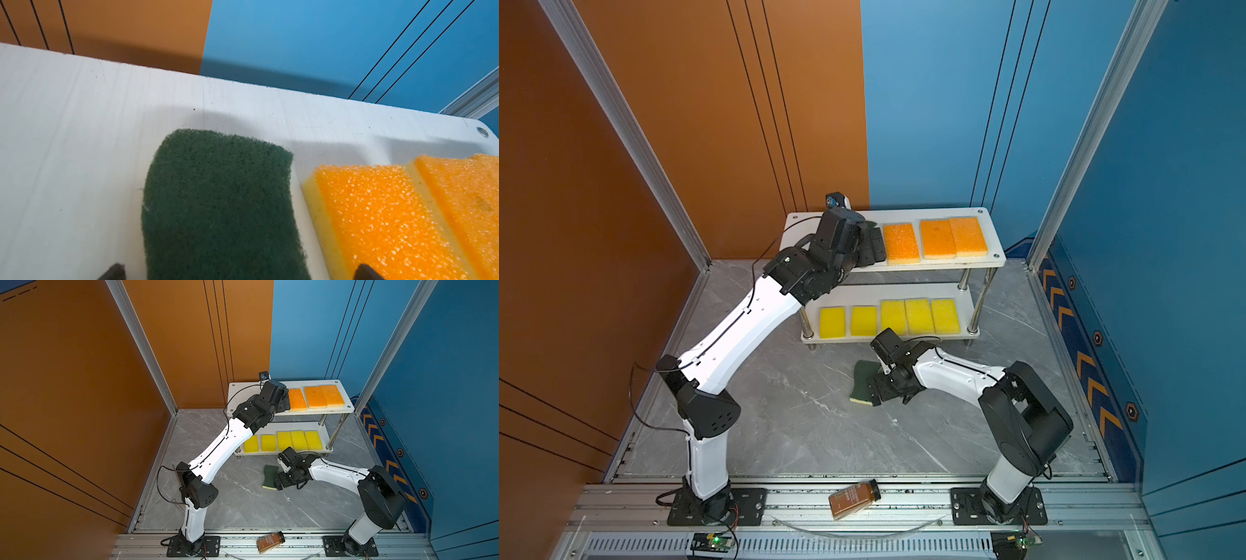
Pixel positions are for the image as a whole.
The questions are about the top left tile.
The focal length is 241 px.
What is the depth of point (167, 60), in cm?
41.6
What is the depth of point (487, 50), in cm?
45.5
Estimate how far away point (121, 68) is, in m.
0.17
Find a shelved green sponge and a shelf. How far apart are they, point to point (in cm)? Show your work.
Shelved green sponge: pixel (218, 229), depth ≈ 9.7 cm
Shelf: pixel (16, 154), depth ≈ 11.6 cm
Offset in the image plane ≈ 10.3 cm
Depth offset = 11.6 - 9.7 = 1.9 cm
Straight-line distance = √(offset in the image plane² + depth offset²) = √(10.3² + 1.9²) = 10.5 cm
